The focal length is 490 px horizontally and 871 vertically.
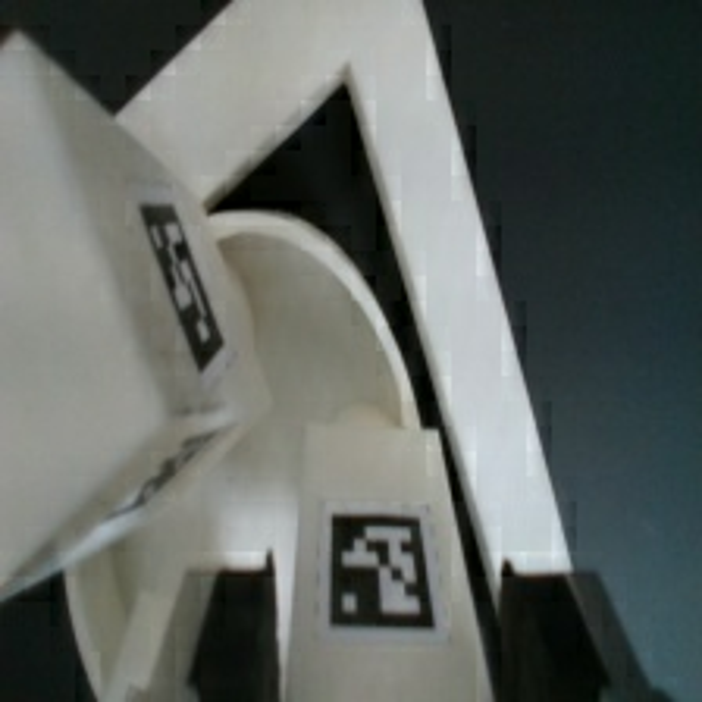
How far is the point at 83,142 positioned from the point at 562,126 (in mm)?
141

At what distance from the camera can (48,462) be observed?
0.071m

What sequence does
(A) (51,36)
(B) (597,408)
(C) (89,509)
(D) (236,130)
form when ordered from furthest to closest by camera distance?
(B) (597,408)
(A) (51,36)
(D) (236,130)
(C) (89,509)

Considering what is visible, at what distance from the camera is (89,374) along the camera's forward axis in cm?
7.0

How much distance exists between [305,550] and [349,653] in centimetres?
1.4

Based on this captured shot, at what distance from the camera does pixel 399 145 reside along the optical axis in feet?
0.424

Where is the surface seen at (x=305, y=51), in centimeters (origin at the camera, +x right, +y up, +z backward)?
(-1.3, 4.2, -12.6)

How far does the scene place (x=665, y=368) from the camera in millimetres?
173

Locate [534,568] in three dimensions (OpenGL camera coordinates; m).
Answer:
(0.052, -0.037, -0.144)

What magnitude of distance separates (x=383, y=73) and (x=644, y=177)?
97 millimetres

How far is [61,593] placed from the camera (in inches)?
6.61

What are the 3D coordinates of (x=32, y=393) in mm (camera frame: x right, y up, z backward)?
(-46, -4, -70)

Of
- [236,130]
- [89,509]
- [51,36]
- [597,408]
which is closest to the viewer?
[89,509]

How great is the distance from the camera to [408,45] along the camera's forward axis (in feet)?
0.416

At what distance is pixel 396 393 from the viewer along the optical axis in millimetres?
139

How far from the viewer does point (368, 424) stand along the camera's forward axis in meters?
0.153

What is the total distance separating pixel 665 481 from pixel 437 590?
0.395 feet

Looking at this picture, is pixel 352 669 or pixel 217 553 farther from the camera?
pixel 217 553

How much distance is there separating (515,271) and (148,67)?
0.401 feet

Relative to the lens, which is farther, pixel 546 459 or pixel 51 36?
pixel 546 459

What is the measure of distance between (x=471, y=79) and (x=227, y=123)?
0.079 metres

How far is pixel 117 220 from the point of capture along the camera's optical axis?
7.6 centimetres
